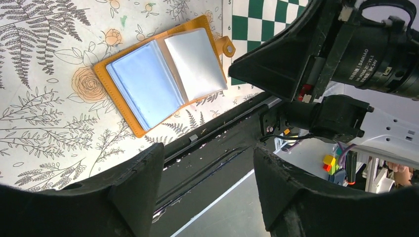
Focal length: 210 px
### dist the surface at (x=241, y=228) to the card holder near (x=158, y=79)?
About 0.388 m.

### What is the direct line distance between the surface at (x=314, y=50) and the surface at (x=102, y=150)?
Just about 0.254 m.

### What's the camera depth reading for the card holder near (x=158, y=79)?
Looks like 0.269 m.

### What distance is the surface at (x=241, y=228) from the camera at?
That's 0.479 m.

